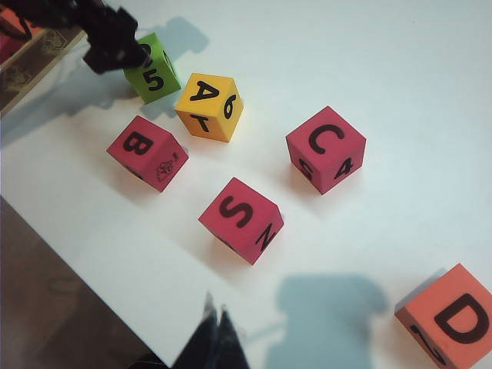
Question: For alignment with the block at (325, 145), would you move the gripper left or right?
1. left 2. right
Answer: 2

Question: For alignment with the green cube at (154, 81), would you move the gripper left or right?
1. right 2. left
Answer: 2

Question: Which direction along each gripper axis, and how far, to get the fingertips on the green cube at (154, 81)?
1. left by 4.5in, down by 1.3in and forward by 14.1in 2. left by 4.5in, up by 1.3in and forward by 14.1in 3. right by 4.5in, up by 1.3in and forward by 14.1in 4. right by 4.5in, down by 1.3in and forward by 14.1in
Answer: 1

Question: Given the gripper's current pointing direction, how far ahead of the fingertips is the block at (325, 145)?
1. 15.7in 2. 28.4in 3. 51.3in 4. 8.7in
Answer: 4

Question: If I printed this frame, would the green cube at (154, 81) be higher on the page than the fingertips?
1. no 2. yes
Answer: 2

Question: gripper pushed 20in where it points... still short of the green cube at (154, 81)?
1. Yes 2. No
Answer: 2

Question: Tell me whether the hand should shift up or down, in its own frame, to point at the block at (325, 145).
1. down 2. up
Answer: 1

